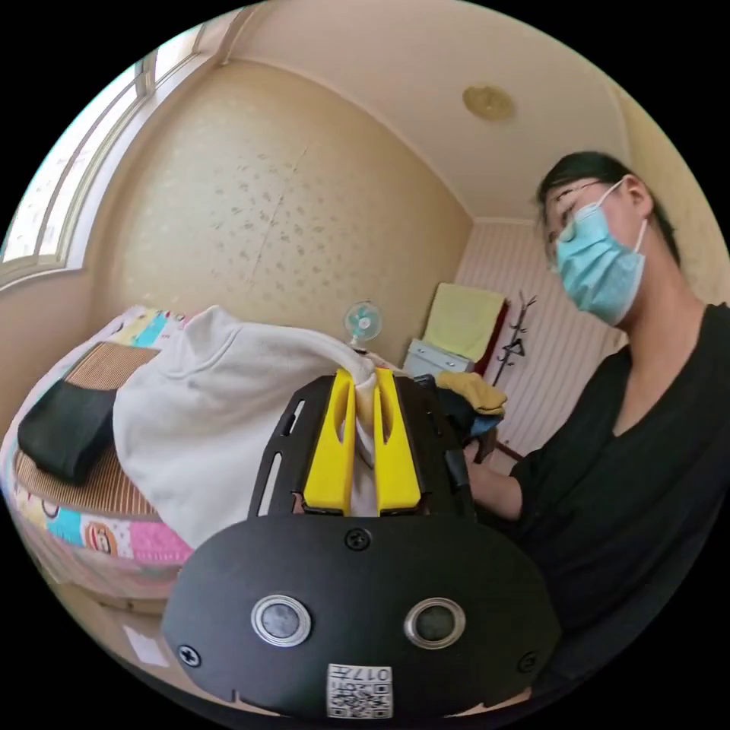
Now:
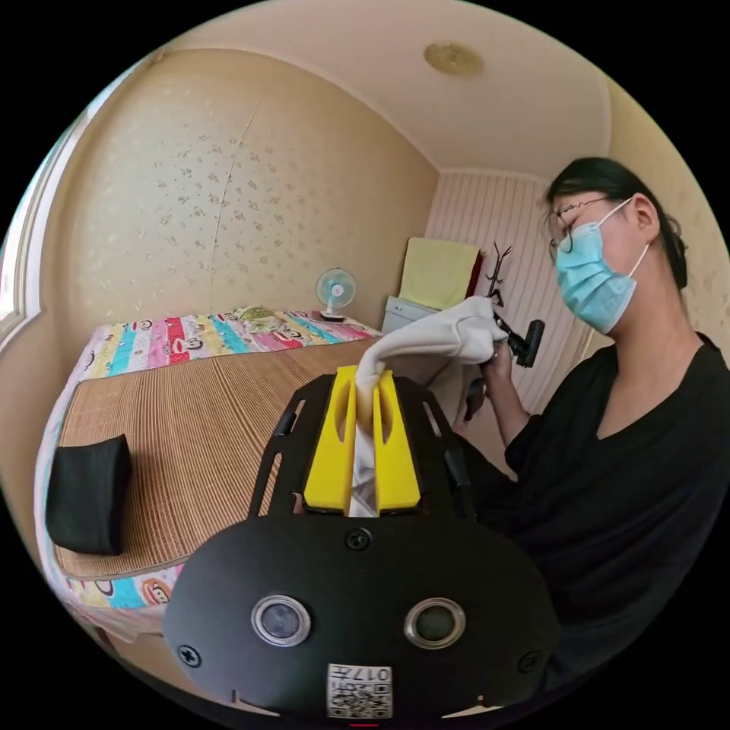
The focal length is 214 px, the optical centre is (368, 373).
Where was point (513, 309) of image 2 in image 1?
[534, 361]
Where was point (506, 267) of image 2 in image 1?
[530, 316]
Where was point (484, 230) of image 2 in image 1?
[512, 281]
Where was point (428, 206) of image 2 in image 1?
[459, 253]
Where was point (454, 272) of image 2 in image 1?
[478, 319]
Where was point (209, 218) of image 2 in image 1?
[257, 233]
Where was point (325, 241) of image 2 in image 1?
[360, 275]
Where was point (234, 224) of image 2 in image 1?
[279, 244]
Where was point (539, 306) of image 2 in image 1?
[560, 358]
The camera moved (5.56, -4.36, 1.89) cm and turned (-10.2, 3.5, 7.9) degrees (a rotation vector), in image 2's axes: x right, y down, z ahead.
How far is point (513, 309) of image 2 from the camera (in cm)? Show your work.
Same point in image 1: (534, 361)
Lens distortion: too large to triangulate
Depth by eye ≈ 220.8 cm
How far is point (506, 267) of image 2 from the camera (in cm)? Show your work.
Same point in image 1: (530, 316)
Lens distortion: too large to triangulate
Depth by eye ≈ 213.7 cm
